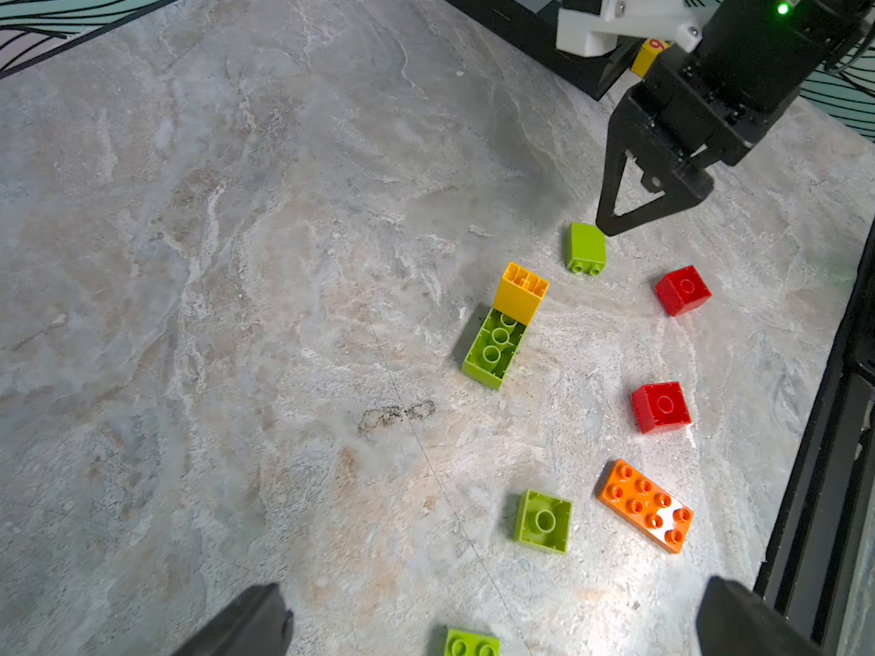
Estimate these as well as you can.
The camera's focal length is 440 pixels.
- If I poke the lime green brick at [586, 241] on its left side, will it slide toward the centre of the photo?
- no
- If the image is read out row by row starting from the top, is the lime green brick at [586, 241] reached before the studs-up green brick at [470, 655]?
- yes
- If the image were cropped to keep only x < width / 2, would the lime green brick at [586, 241] be cut out?
- yes
